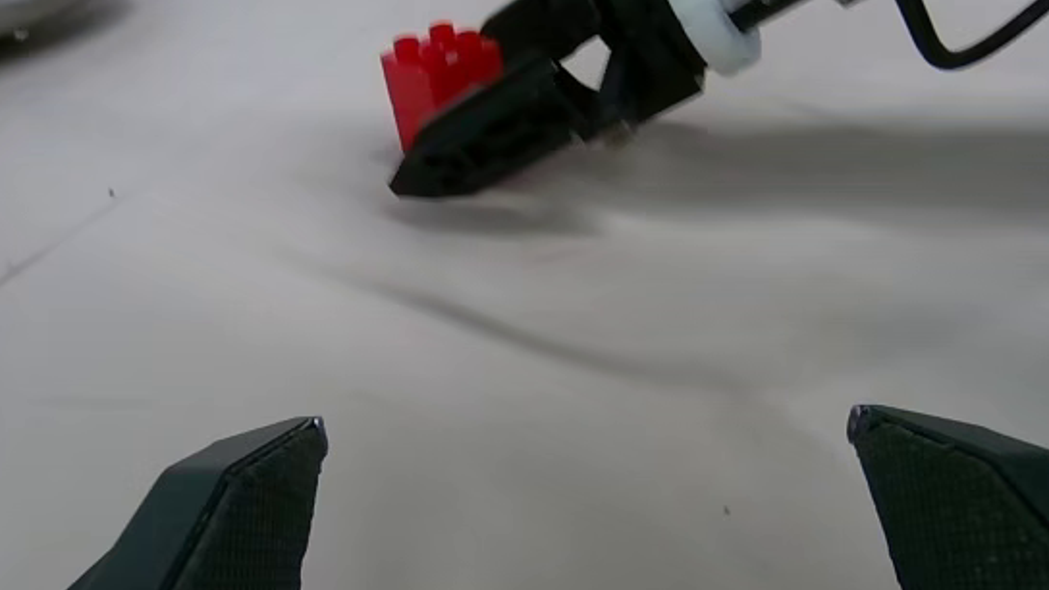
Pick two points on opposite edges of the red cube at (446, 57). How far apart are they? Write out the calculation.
True size ≈ 3.6 cm
Edge pixels: (392, 102), (477, 32)
Size in the image = sqrt((477 - 392)^2 + (102 - 32)^2) = 110 px
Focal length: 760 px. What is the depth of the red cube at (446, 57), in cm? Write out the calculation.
Depth = focal length * true size / size in the image = 760 * 3.6 / 110 = 24.9 cm
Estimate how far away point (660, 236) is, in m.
0.225
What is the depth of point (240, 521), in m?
0.074
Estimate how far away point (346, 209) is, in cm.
25.6
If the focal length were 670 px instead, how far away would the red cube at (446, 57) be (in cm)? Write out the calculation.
Depth = focal length * true size / size in the image = 670 * 3.6 / 110 = 21.9 cm
